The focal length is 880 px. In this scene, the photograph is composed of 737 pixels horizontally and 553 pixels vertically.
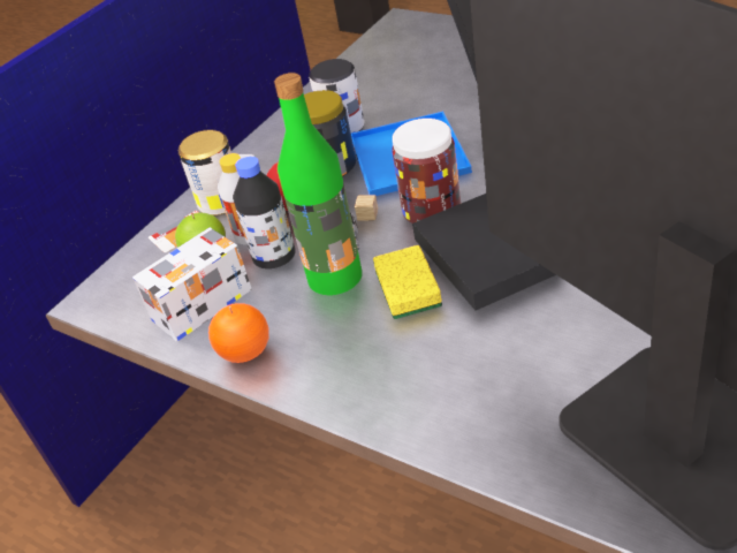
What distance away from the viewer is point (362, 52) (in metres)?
1.674

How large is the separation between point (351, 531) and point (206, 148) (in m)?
0.768

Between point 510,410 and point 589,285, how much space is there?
171 millimetres

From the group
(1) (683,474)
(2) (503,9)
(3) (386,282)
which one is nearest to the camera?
(2) (503,9)

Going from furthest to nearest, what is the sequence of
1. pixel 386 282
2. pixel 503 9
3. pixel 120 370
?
pixel 120 370 → pixel 386 282 → pixel 503 9

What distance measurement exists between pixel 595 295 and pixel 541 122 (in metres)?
0.193

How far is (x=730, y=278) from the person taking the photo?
0.737 meters

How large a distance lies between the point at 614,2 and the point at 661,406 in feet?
1.294

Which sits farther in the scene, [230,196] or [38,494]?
[38,494]

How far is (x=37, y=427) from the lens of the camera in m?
1.622

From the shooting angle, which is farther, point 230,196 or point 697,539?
point 230,196

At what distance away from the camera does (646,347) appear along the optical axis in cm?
102.1

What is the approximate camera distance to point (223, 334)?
3.484 ft

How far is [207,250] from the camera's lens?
115.5cm

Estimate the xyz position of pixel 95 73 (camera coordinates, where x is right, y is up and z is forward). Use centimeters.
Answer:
(-47.3, 35.2, 152.9)

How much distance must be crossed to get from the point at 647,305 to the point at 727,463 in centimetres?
18.4

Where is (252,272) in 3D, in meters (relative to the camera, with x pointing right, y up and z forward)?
(-0.162, 0.006, 1.234)

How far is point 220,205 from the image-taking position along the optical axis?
133.5cm

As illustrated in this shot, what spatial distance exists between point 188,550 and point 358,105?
88.0cm

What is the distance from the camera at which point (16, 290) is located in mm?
1505

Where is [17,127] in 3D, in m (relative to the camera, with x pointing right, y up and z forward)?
(-0.566, 0.241, 1.425)

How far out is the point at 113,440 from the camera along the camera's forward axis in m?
1.803
